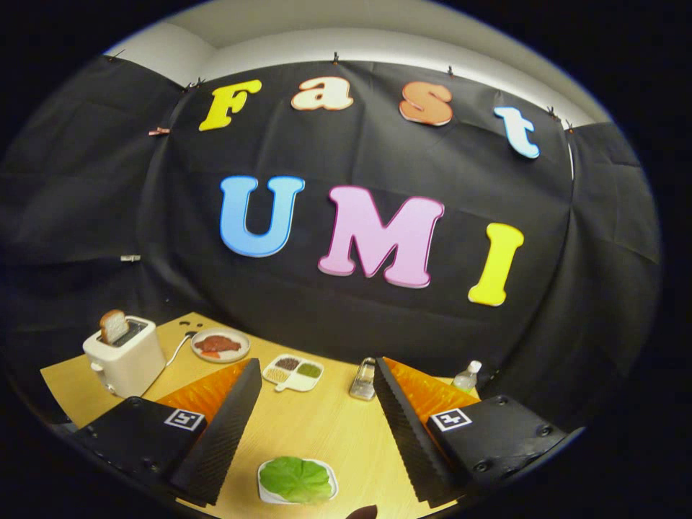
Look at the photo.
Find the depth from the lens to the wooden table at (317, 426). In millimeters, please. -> 395 mm.
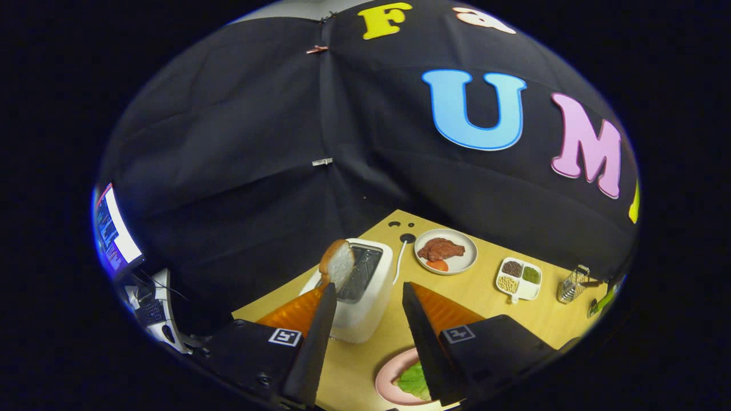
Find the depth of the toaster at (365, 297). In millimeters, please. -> 265 mm.
